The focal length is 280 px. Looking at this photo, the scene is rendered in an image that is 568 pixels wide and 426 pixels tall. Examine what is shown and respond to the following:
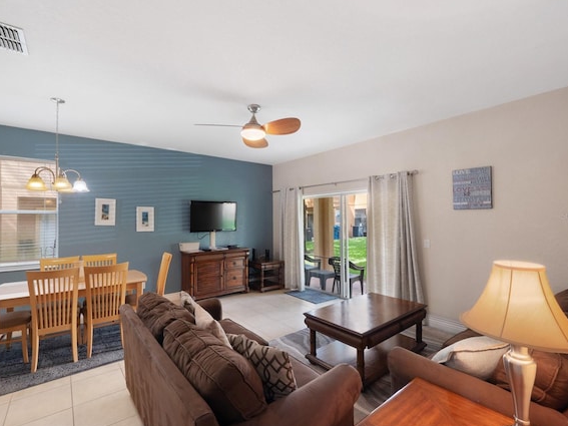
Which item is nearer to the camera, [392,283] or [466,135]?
[466,135]

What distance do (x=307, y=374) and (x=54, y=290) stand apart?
254cm

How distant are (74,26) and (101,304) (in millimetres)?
2529

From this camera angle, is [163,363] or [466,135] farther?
[466,135]

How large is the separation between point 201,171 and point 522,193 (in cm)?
473

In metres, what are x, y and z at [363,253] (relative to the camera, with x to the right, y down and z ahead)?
(1.36, 0.69, 4.77)

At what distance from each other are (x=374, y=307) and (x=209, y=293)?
3051mm

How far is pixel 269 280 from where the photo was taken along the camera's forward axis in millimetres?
5814

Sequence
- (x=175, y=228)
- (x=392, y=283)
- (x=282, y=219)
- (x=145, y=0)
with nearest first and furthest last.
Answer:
(x=145, y=0), (x=392, y=283), (x=175, y=228), (x=282, y=219)

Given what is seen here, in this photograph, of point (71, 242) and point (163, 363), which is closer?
point (163, 363)

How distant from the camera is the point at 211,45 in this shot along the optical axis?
2002mm

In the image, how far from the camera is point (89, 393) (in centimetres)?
228

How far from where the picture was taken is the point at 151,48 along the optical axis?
202cm

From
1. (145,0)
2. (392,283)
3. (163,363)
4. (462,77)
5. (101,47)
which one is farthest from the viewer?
(392,283)

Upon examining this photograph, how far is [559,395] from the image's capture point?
3.99ft

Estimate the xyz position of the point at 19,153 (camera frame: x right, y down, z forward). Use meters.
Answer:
(-3.57, -0.80, 3.68)

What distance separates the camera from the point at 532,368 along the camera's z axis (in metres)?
1.03

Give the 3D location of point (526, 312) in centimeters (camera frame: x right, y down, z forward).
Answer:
(89, 36, 103)

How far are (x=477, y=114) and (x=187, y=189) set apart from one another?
449 centimetres

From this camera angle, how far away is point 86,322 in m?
2.86

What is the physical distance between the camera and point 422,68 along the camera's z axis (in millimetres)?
2364

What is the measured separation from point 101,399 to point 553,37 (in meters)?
4.36

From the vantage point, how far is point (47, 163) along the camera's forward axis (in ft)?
12.8
